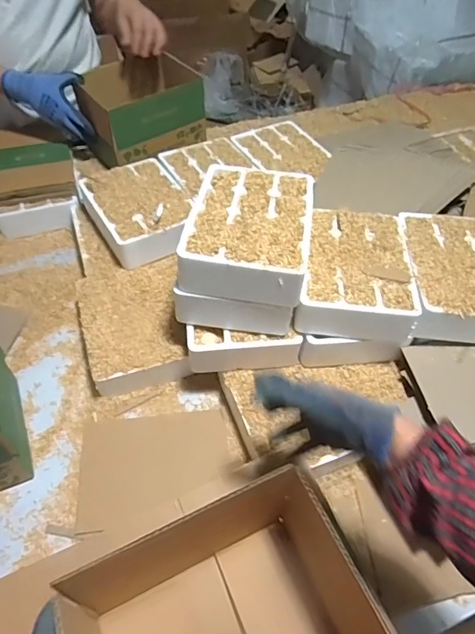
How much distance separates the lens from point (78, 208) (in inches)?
39.55

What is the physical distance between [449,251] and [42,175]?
34.67 inches

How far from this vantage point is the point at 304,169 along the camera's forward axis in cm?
99.8

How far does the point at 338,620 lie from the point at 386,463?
0.747 feet

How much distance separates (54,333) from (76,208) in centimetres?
30.7

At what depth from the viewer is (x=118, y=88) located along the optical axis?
1089 mm

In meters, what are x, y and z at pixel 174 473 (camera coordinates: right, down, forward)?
(-0.103, 0.254, 0.728)

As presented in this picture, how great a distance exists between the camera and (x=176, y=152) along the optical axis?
3.355 feet

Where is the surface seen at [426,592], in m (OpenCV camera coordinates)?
(0.267, 0.388, 0.630)

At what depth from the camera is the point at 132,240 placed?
2.800 feet

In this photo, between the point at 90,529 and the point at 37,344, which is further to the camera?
the point at 37,344

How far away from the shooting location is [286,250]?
0.631 m

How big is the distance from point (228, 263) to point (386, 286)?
260 millimetres

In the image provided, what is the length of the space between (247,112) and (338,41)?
489 millimetres

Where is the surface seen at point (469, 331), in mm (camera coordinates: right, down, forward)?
(360, 23, 695)

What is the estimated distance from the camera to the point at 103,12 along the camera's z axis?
3.851ft

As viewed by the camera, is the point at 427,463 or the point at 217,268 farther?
the point at 217,268

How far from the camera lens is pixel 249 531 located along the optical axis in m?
0.566

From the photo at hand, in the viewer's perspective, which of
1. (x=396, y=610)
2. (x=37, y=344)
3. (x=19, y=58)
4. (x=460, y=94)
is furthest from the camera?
(x=460, y=94)

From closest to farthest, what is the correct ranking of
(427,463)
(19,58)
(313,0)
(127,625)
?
(427,463) → (127,625) → (19,58) → (313,0)

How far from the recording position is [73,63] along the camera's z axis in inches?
43.68

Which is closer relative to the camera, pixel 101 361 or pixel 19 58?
pixel 101 361

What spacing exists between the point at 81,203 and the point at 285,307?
588 mm
